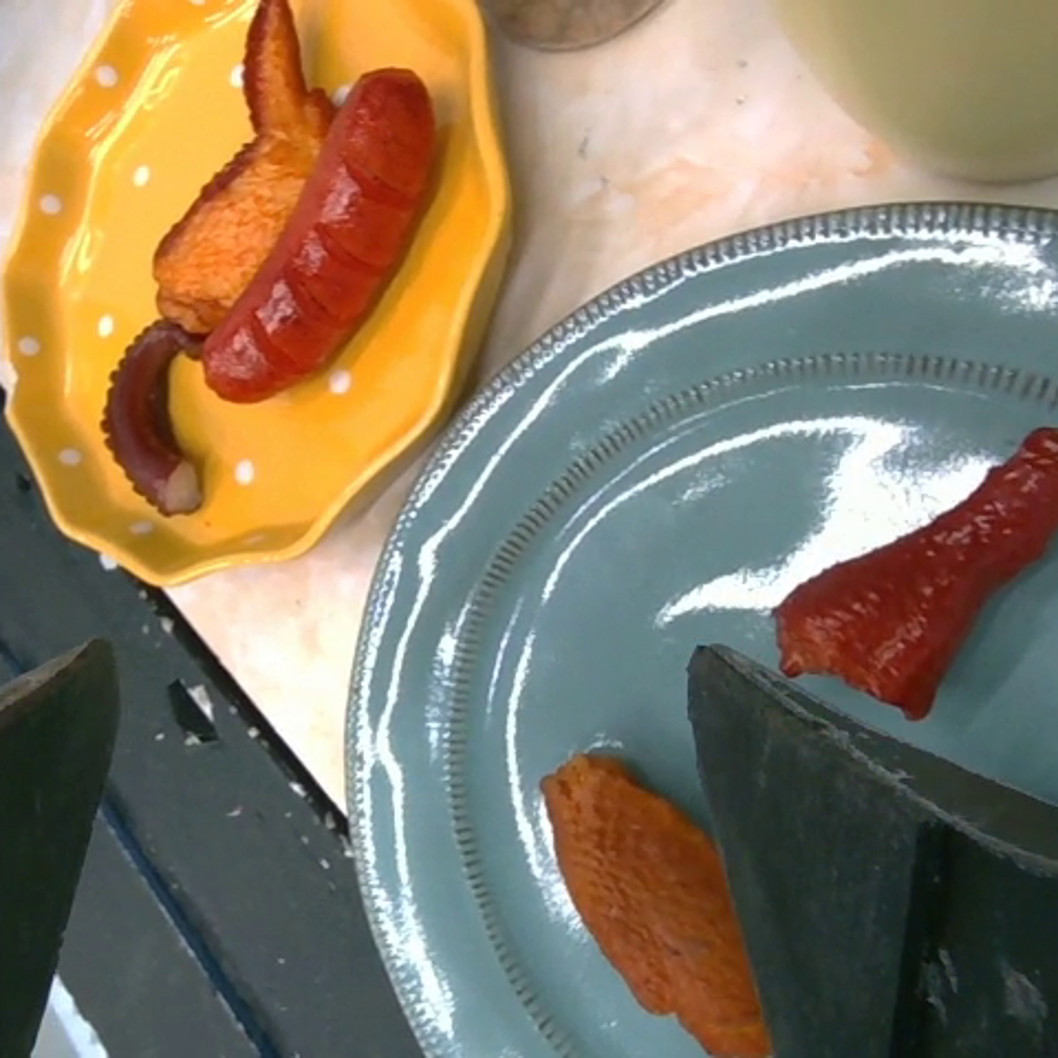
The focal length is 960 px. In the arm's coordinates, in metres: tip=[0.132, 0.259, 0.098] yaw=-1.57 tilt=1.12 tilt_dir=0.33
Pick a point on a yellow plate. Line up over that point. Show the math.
Yellow plate: pixel (148, 122)
Spot straight below the gripper: (599, 672)
Error right in the image ≈ -0.151 m
Error up in the image ≈ 0.181 m
Image right, in the arm's axes = (cos(yaw), sin(yaw)) = (cos(-1.57), sin(-1.57)) = (0.001, -1.000)
Image up, in the arm's axes = (-sin(yaw), cos(yaw)) = (1.000, 0.001)
Move = error right · image right + error up · image up = -0.151 · (0.001, -1.000) + 0.181 · (1.000, 0.001) = (0.181, 0.151) m
Target = tip + move = (0.132, 0.259) + (0.181, 0.151) = (0.313, 0.410) m
Length of the move = √(0.181² + 0.151²) = 0.236 m
Lined up before moving (within 0.02 m)? 0.236 ≥ 0.02, so no
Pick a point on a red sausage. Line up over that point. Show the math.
Red sausage: pixel (311, 296)
Spot straight below the gripper: (599, 672)
Error right in the image ≈ -0.064 m
Error up in the image ≈ 0.094 m
Image right, in the arm's axes = (cos(yaw), sin(yaw)) = (cos(-1.57), sin(-1.57)) = (0.001, -1.000)
Image up, in the arm's axes = (-sin(yaw), cos(yaw)) = (1.000, 0.001)
Move = error right · image right + error up · image up = -0.064 · (0.001, -1.000) + 0.094 · (1.000, 0.001) = (0.094, 0.064) m
Target = tip + move = (0.132, 0.259) + (0.094, 0.064) = (0.226, 0.323) m
Length of the move = √(0.094² + 0.064²) = 0.114 m
Lined up before moving (within 0.02 m)? 0.114 ≥ 0.02, so no
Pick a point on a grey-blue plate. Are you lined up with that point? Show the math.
Grey-blue plate: pixel (772, 402)
Spot straight below the gripper: (599, 672)
Error right in the image ≈ 0.042 m
Error up in the image ≈ 0.056 m
Image right, in the arm's axes = (cos(yaw), sin(yaw)) = (cos(-1.57), sin(-1.57)) = (0.001, -1.000)
Image up, in the arm's axes = (-sin(yaw), cos(yaw)) = (1.000, 0.001)
Move = error right · image right + error up · image up = 0.042 · (0.001, -1.000) + 0.056 · (1.000, 0.001) = (0.056, -0.042) m
Target = tip + move = (0.132, 0.259) + (0.056, -0.042) = (0.188, 0.217) m
Length of the move = √(0.056² + (-0.042)²) = 0.070 m
Lined up (within 0.02 m)? 0.070 ≥ 0.02, so no
